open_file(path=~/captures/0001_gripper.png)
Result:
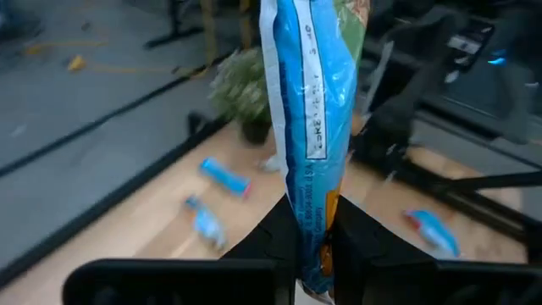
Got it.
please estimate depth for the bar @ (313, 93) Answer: about 7 centimeters
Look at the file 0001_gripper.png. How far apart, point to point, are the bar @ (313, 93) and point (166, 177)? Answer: about 56 centimeters
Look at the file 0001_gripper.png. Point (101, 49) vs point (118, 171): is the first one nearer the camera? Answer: nope
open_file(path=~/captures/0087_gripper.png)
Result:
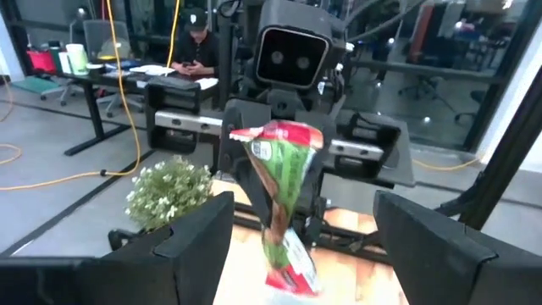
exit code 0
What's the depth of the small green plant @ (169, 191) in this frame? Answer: about 58 centimeters
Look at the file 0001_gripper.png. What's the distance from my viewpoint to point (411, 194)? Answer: about 64 centimeters
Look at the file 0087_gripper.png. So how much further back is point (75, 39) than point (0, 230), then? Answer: about 193 centimeters
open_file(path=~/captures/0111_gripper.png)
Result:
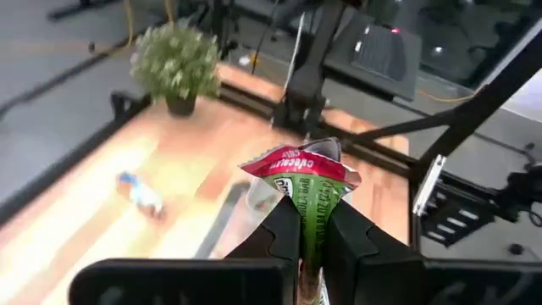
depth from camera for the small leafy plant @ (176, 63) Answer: about 57 centimeters
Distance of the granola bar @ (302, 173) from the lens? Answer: about 9 centimeters
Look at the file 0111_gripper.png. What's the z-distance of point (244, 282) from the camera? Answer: about 4 centimeters
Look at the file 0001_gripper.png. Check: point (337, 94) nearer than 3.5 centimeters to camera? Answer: nope
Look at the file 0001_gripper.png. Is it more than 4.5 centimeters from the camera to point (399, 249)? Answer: yep
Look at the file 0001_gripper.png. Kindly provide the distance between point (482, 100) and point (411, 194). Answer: about 47 centimeters
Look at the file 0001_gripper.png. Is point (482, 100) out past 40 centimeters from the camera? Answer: yep
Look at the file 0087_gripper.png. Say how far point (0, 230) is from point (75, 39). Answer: about 300 centimeters
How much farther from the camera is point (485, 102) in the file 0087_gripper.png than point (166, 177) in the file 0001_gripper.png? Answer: 255 centimeters
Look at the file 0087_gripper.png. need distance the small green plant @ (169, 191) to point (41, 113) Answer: about 423 centimeters
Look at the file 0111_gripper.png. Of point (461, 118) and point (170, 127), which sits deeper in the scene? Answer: point (170, 127)
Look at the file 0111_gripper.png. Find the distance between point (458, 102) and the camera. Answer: about 309 centimeters
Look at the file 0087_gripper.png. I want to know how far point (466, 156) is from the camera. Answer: about 335 centimeters
